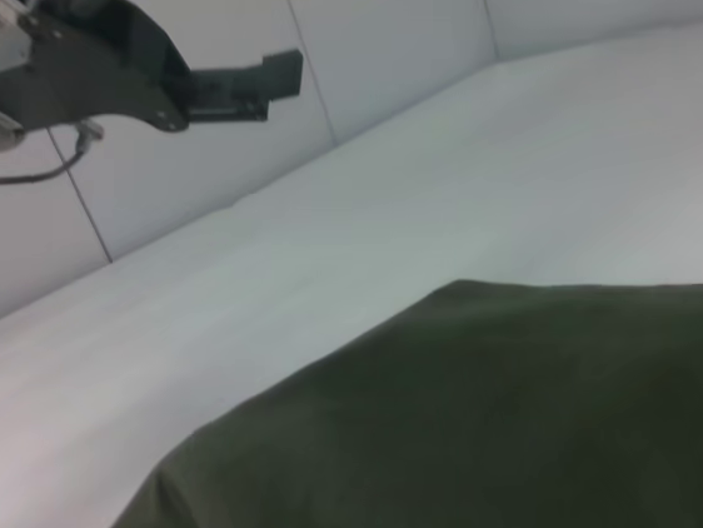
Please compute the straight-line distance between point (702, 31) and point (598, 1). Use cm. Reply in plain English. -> Measured in 3D, the distance from point (702, 31) to point (598, 1) is 18.8 cm.
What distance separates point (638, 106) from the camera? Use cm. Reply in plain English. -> The distance from the camera to point (638, 106) is 76.0 cm.
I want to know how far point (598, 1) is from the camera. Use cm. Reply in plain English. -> The camera sees point (598, 1) at a depth of 111.3 cm.
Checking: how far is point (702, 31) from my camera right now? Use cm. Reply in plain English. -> The camera depth at point (702, 31) is 97.1 cm.
